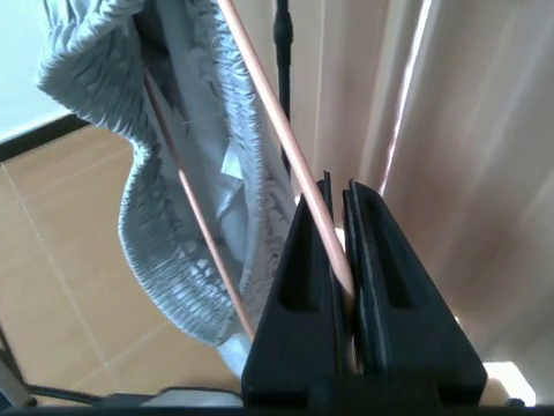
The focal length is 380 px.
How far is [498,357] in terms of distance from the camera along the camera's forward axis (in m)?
0.979

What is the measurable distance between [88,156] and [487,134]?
5.235ft

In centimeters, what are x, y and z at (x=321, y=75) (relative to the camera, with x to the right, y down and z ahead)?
(10.4, -30.6, 86.1)

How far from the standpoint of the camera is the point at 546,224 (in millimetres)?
631

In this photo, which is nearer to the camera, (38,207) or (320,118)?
(320,118)

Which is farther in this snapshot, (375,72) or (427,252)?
(427,252)

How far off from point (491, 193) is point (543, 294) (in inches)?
10.68

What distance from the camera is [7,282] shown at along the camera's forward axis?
138.2 centimetres

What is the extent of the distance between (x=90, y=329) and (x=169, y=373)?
12.32 inches

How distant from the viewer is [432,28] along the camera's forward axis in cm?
58.5

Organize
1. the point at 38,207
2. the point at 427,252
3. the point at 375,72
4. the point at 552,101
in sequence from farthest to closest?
1. the point at 38,207
2. the point at 427,252
3. the point at 375,72
4. the point at 552,101

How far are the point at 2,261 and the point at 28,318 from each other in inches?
11.21

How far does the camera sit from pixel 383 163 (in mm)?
864

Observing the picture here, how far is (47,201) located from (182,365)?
92.1cm

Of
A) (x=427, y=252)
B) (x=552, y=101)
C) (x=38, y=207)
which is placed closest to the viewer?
(x=552, y=101)

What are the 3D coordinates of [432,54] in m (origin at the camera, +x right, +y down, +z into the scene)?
(0.262, -0.258, 0.608)

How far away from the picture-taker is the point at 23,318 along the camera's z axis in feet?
4.233

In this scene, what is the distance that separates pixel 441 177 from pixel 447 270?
0.977 ft

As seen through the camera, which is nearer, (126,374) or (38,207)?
(126,374)

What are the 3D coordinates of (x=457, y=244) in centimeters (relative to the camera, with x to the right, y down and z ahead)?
(42.3, 8.5, 83.9)

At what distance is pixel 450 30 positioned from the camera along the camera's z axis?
0.548m

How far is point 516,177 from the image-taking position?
611 millimetres

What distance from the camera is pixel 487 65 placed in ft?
1.781
